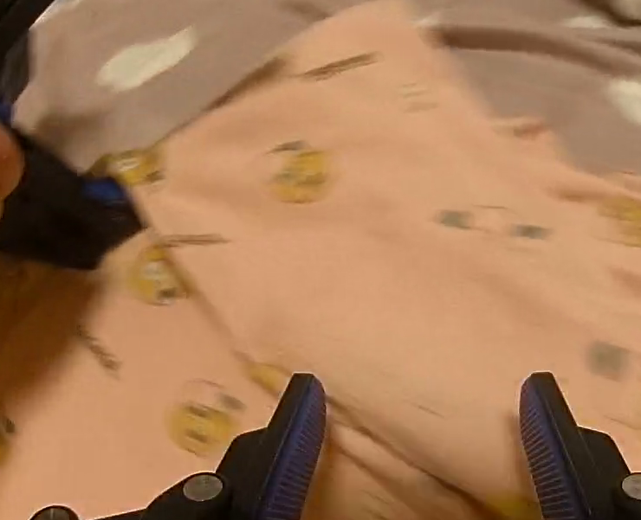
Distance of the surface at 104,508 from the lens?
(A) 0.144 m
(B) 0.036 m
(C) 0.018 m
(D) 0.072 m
A
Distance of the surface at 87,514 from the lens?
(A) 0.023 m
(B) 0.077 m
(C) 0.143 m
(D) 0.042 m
C
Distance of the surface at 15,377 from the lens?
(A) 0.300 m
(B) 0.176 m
B
